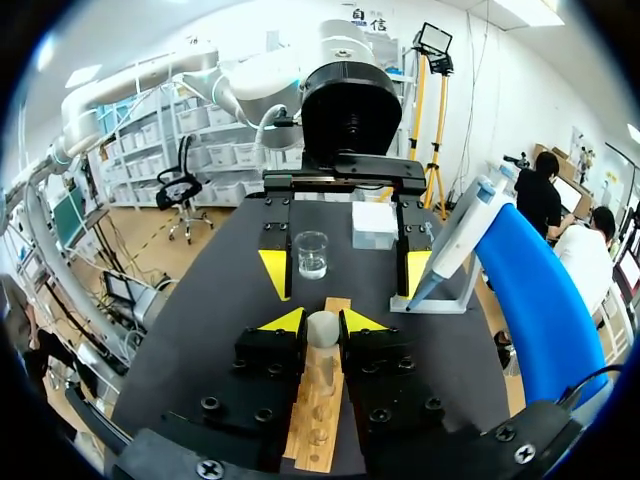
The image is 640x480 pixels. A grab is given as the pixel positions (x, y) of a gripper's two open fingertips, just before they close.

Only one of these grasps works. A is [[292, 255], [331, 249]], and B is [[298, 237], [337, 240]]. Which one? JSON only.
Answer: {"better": "A", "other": "misses"}

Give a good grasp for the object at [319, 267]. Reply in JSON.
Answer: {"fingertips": [[291, 253], [333, 251]]}

